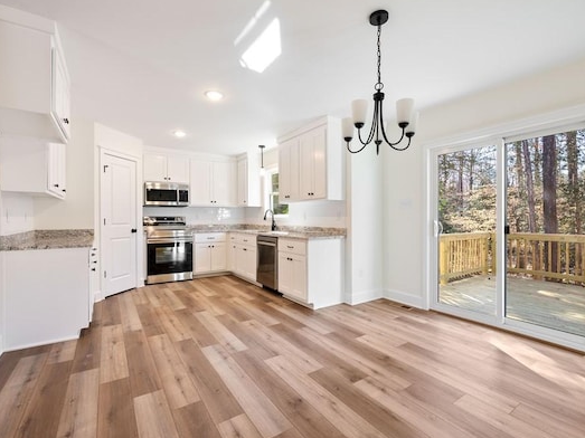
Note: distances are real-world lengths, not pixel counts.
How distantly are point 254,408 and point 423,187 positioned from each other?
10.0 ft

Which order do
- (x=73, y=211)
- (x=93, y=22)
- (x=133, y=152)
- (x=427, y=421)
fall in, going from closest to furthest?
(x=427, y=421), (x=93, y=22), (x=73, y=211), (x=133, y=152)

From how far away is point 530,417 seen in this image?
1597 millimetres

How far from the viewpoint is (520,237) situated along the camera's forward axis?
9.35 ft

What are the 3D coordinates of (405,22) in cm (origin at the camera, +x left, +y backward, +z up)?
(-77, -196, 133)

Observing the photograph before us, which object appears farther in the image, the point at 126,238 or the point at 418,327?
the point at 126,238

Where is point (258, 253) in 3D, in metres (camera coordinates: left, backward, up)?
(0.54, -4.69, -0.56)

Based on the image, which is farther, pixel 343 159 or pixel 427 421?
pixel 343 159

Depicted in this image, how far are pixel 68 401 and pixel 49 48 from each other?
2301mm

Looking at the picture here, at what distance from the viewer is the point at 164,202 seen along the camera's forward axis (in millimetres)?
5165

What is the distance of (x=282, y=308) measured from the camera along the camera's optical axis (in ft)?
11.9

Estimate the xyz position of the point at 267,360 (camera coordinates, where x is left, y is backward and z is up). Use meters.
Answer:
(0.19, -2.30, -1.14)

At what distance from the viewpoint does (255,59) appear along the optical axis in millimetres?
2412

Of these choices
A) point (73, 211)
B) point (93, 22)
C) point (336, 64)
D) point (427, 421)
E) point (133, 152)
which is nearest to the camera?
point (427, 421)

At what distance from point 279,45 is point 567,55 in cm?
236

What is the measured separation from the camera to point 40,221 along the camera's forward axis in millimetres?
3635

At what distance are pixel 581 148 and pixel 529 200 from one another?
1.89 ft

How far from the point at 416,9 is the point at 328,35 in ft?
1.93

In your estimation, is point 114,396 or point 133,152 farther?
point 133,152

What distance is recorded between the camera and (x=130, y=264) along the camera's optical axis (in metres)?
4.52

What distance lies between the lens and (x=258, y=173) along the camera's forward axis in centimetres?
583

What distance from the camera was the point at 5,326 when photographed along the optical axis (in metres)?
2.51

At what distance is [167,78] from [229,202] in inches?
136
